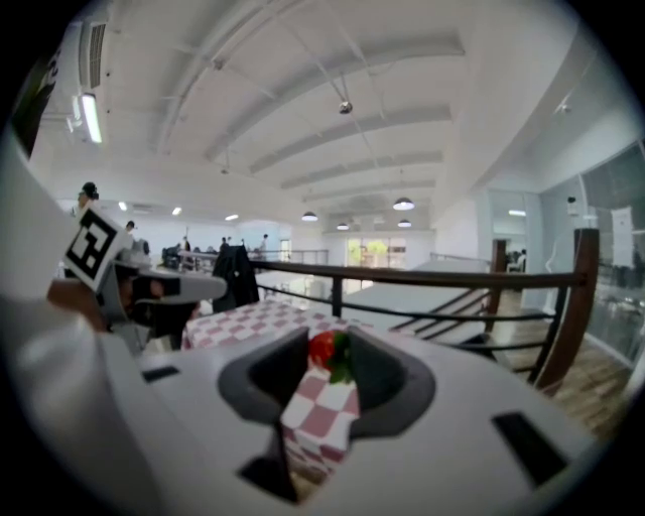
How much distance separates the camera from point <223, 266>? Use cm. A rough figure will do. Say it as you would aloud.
one hundred ten centimetres

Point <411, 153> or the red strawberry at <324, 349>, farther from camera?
point <411, 153>

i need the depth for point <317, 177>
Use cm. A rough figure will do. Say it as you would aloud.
four hundred seventy-six centimetres

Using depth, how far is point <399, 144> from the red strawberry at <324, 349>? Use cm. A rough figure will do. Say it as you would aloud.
four hundred thirty-seven centimetres

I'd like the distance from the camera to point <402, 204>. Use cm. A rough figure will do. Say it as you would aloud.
three hundred forty-two centimetres

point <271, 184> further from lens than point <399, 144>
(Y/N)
Y

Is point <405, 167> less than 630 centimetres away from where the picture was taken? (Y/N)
Y

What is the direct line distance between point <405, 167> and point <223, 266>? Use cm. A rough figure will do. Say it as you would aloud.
four hundred seventy-seven centimetres

